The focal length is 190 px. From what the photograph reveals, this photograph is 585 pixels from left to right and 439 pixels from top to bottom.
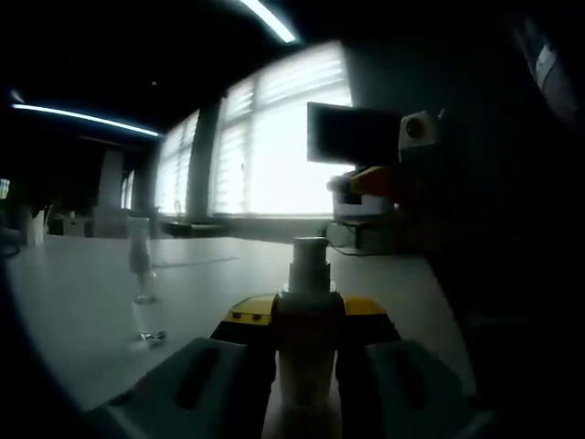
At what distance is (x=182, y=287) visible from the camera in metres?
0.280

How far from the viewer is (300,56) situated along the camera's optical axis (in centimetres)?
156.8

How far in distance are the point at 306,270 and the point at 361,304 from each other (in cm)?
3.6

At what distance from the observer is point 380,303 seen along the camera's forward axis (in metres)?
0.237

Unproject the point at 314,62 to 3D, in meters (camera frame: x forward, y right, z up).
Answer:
(1.483, 0.168, 1.477)

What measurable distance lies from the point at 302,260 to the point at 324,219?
51.16 inches

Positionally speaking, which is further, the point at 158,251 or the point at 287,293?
the point at 158,251

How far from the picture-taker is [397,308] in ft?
0.690

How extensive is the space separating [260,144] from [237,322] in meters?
1.855

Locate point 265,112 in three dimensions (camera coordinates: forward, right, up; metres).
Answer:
(1.751, -0.331, 0.997)

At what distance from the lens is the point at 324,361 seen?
3.30 inches

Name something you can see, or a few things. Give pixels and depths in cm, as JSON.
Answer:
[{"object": "pump bottle", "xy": [307, 320], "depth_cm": 8.4}]

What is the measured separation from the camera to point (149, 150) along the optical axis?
335.2 cm

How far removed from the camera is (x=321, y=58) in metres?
1.448

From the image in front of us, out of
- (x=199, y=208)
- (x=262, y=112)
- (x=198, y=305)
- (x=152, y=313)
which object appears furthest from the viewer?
(x=199, y=208)

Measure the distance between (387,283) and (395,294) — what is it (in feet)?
0.215

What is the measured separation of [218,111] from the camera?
2107 mm

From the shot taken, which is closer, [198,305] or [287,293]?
[287,293]
